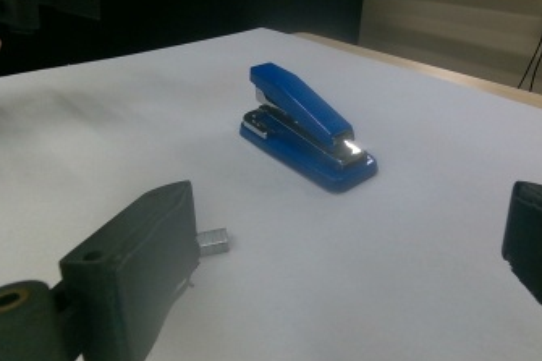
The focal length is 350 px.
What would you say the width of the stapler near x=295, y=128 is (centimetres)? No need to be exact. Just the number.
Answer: 6
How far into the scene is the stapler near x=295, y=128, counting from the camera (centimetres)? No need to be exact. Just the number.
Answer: 28
